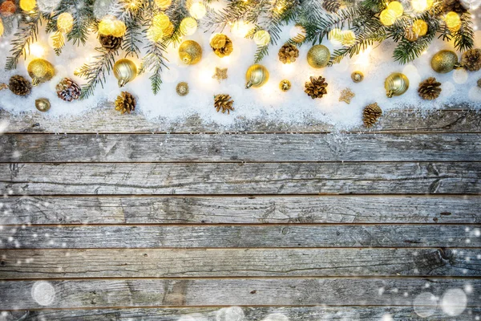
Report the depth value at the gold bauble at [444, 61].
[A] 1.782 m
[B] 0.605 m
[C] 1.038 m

[C] 1.038 m

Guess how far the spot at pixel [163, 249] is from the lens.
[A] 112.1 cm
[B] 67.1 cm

[A] 112.1 cm

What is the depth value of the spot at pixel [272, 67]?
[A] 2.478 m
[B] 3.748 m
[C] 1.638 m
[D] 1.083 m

[D] 1.083 m

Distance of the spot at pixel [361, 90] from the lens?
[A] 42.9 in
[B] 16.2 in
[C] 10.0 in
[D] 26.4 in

[A] 42.9 in

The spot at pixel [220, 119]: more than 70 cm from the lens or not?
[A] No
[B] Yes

[B] Yes

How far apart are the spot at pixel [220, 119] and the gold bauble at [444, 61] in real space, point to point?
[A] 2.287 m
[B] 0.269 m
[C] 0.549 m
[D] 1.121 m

[C] 0.549 m

